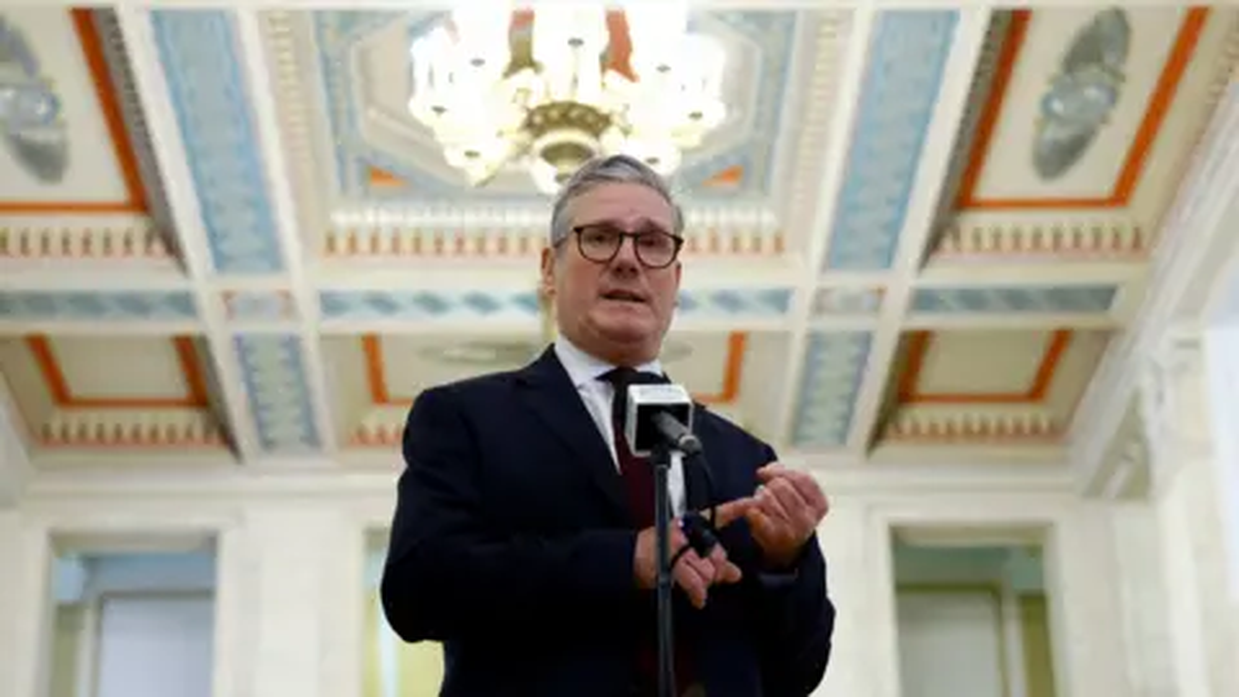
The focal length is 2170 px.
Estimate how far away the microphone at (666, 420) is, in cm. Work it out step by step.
Edge pixels: (625, 420), (693, 420)
Actual span across the view ≈ 7.3 cm
Apparent span = 693 - 625 = 68 px
Depth = focal length * actual span / apparent span = 2170 * 7.3 / 68 = 233.0 cm
